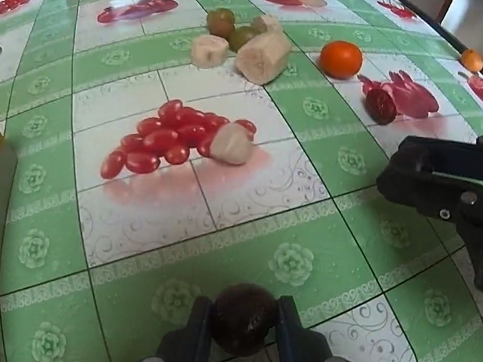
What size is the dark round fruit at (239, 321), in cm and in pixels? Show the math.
Actual size ≈ 2.8 cm
Edges: (223, 349), (260, 286)
Apparent size = √((260 − 223)² + (349 − 286)²) = 73 px
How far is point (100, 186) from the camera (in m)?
0.158
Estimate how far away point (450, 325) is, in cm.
13.9
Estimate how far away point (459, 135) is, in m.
0.218
